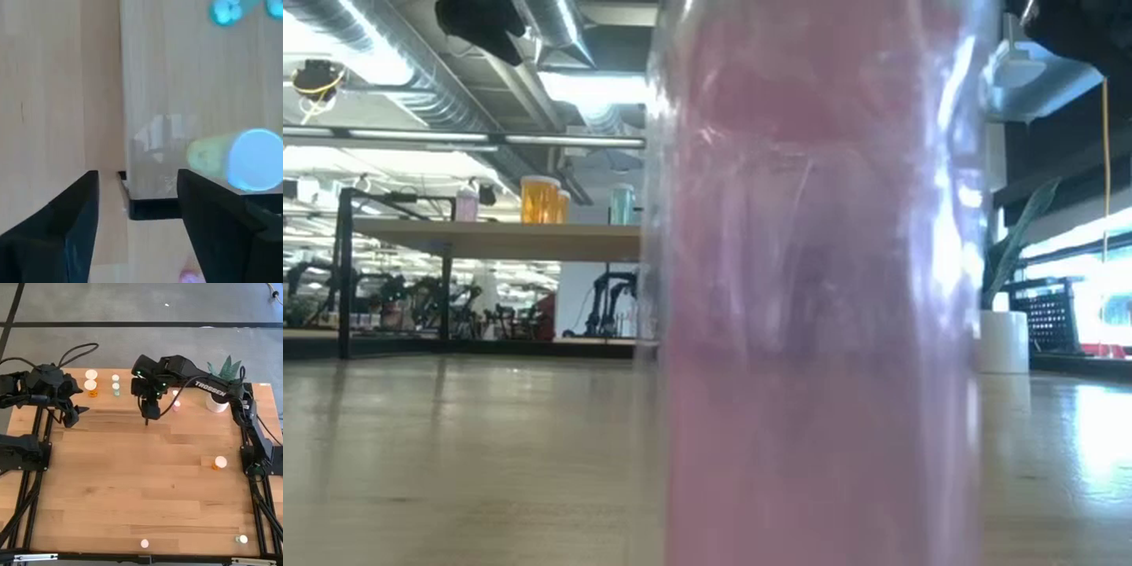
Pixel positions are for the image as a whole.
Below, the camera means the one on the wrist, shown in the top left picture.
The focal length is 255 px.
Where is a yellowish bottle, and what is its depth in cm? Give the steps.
Position in the image: (256, 160)
Edge pixels: (238, 132), (238, 188)
Size in pixels = 188 - 132 = 56 px
Physical size ≈ 2.4 cm
Distance = focal length × physical size / size in pixels = 255 × 2.4 / 56 = 10.9 cm
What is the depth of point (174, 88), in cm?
16.9
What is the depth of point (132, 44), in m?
0.170
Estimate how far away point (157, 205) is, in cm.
13.4
